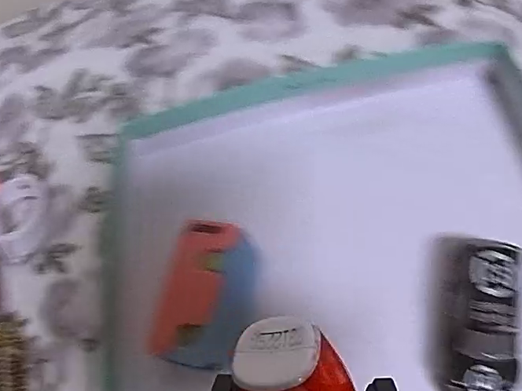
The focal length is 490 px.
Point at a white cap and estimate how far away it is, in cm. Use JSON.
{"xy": [279, 348], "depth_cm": 10.7}
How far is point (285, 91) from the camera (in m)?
0.262
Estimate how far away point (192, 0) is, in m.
0.358
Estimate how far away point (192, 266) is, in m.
0.224
